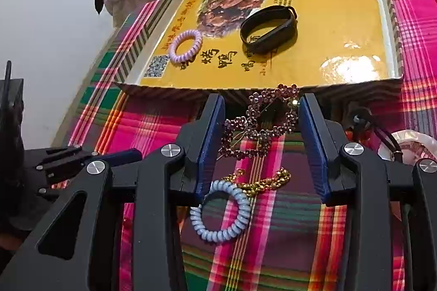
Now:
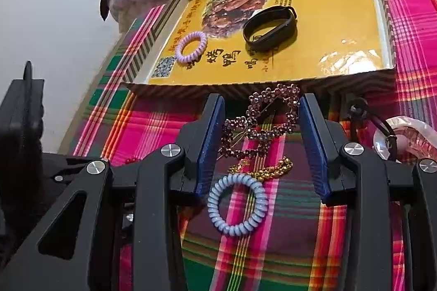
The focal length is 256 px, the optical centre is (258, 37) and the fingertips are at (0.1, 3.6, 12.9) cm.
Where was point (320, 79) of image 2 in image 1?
[322, 87]
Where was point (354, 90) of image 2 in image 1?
[357, 99]
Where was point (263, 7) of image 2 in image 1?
[261, 5]
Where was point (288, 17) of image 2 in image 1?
[288, 17]
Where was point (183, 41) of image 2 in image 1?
[177, 39]
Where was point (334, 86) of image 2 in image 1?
[336, 94]
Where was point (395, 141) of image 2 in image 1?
[401, 156]
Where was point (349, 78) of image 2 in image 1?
[352, 87]
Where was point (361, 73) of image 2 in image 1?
[365, 82]
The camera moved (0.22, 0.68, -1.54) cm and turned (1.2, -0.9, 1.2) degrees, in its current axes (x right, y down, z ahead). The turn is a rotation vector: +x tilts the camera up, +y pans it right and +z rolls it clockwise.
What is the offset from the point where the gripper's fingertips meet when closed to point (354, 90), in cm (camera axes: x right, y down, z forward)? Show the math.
In image 1: (357, 99)
Lens distortion: noticeable, but triangulation still works here
With the camera's turn undone = (357, 99) rotated by (-1.2, 0.9, -1.2) degrees = (364, 103)
Disparity in y = 103 - 90 = 13 px
Pixels from centre = 103 - 37 = 66 px
Depth = (focal length * move down - pixels from centre * move ahead) / disparity = (256 * 0.68 - 66 * (-1.54)) / 13 = (174.08 - (-101.64)) / 13 = 275.72 / 13 = 21.2 cm
Right of the camera: about 8.5 cm
Down from the camera: about 4.7 cm
Offset = (right, down, depth) - fingertips = (8.5, 4.7, 21.2) - (0.1, 3.6, 12.9) = (8.4, 1.1, 8.3) cm
Would closing now pinch that exact spot? no
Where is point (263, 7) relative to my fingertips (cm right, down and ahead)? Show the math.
In image 1: (261, 5)
Lens distortion: small
With the camera's turn undone = (261, 5) rotated by (-1.2, 0.9, -1.2) degrees = (264, 10)
Disparity in y = 10 - 7 = 3 px, too small to triangulate
Depth by eye: about 34.9 cm
Right of the camera = (x - centre x) * depth / focal length = (263 - 258) * 34.9 / 256 = 0.7 cm
Down from the camera = (y - centre y) * depth / focal length = (7 - 37) * 34.9 / 256 = -4.1 cm
Offset = (right, down, depth) - fingertips = (0.7, -4.1, 34.9) - (0.1, 3.6, 12.9) = (0.6, -7.7, 22.0) cm
Would closing now pinch that exact spot? no
